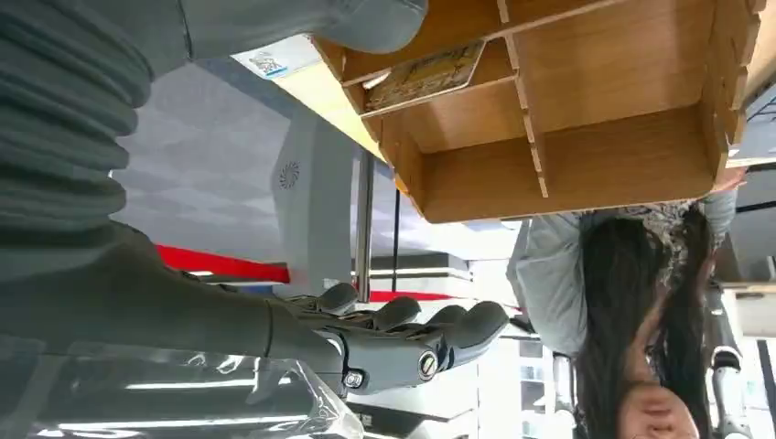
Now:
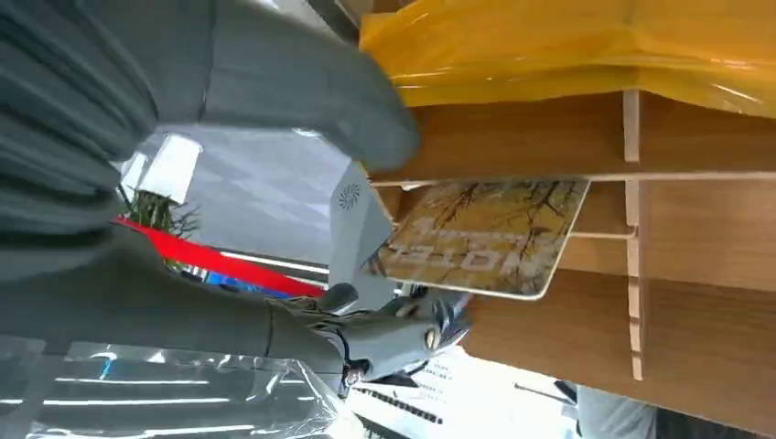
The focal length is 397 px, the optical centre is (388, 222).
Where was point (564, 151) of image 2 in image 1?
[467, 27]
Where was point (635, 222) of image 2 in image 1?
[517, 66]
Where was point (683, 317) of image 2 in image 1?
[569, 152]
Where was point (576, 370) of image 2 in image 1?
[508, 208]
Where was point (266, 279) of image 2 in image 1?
[227, 266]
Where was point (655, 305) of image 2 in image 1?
[549, 147]
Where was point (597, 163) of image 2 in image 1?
[485, 30]
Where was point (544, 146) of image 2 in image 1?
[455, 27]
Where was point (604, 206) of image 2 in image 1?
[498, 63]
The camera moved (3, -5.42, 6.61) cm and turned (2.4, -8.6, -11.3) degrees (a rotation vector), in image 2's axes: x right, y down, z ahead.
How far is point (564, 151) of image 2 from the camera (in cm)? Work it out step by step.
In image 1: (467, 27)
Lens distortion: small
Without the rotation = (467, 27) rotated by (-2.4, 8.6, 11.3) degrees = (566, 64)
Disparity in y = 64 - 151 = -87 px
Pixels from centre = 64 - 222 = -158 px
Depth = (focal length * move down - pixels from centre * move ahead) / disparity = (397 * (-5.42) - (-158) * 6.61) / (-87) = (-2151.74 - (-1044.38)) / (-87) = -1107.36 / (-87) = 12.7 cm
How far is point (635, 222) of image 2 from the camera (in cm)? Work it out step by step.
In image 1: (517, 66)
Lens distortion: small
Without the rotation = (517, 66) rotated by (-2.4, 8.6, 11.3) degrees = (613, 111)
Disparity in y = 111 - 222 = -111 px
Pixels from centre = 111 - 222 = -111 px
Depth = (focal length * move down - pixels from centre * move ahead) / disparity = (397 * (-5.42) - (-111) * 6.61) / (-111) = (-2151.74 - (-733.71)) / (-111) = -1418.03 / (-111) = 12.8 cm
